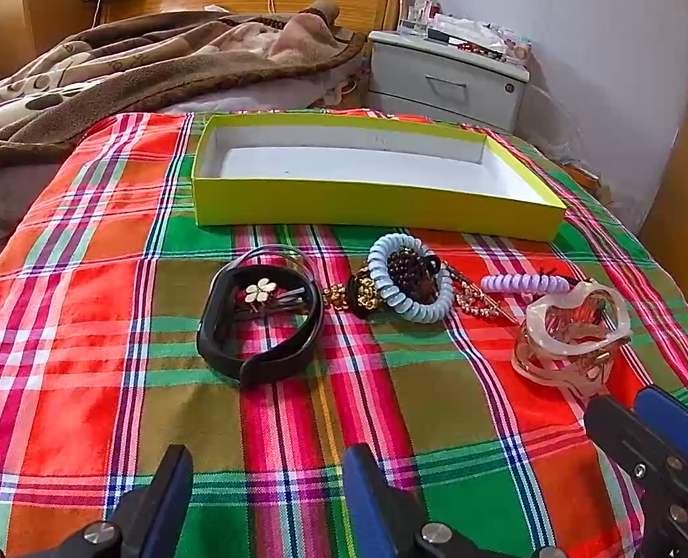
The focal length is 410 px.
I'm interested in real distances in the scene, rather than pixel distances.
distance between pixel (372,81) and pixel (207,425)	103 cm
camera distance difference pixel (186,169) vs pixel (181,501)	23 cm
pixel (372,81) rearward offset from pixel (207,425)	84 cm
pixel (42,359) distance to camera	15 cm
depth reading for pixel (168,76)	58 cm
